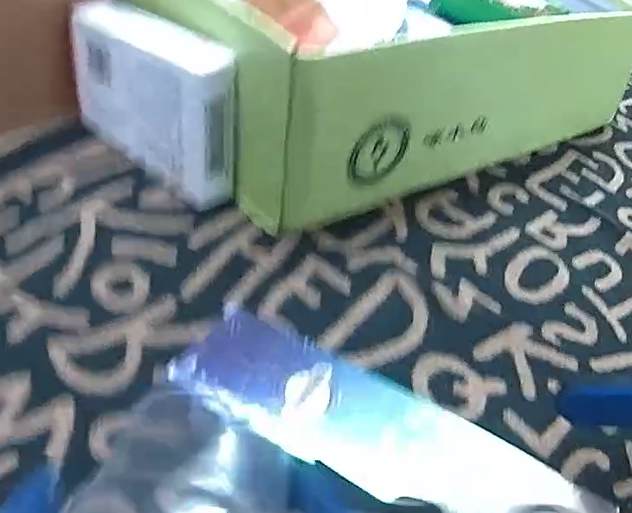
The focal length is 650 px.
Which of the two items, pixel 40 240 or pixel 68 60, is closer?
pixel 40 240

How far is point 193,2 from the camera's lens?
0.900 feet

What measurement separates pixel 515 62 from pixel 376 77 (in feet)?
0.299

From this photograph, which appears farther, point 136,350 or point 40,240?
point 40,240

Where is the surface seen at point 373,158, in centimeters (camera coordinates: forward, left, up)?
(28.5, -2.6, 4.4)

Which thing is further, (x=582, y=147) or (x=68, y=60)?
(x=582, y=147)

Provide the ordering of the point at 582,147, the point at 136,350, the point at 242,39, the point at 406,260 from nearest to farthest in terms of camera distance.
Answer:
the point at 136,350
the point at 242,39
the point at 406,260
the point at 582,147

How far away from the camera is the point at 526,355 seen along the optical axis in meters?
0.254

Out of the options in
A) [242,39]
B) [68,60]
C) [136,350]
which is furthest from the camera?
[68,60]

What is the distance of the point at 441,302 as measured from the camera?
0.884 ft

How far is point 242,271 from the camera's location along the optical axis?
267 millimetres

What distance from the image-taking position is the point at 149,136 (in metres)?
0.296

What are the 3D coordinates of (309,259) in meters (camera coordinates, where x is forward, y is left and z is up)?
(0.277, 0.003, -0.001)

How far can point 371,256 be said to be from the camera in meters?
0.285

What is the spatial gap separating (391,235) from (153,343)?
123mm

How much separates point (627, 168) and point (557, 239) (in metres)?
0.118

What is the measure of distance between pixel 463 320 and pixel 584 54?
0.602 ft

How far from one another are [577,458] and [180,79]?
0.219 meters

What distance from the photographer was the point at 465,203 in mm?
325

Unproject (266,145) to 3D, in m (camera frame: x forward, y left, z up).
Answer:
(0.269, 0.020, 0.047)

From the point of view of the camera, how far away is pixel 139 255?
0.868 feet

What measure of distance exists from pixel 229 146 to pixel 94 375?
117 mm

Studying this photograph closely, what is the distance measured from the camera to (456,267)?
0.287 metres
